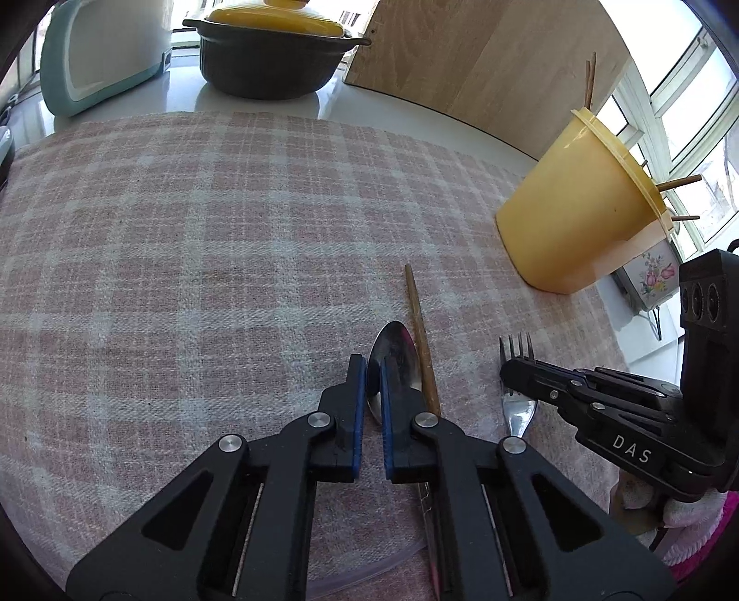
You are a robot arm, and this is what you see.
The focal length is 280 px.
Query: Using depth, how far is the point at 279,113 from the point at 311,438?
Result: 0.253 m
Query: Locate the yellow holder and estimate the distance from the camera (meters).
Result: 572,207, 0.164 m
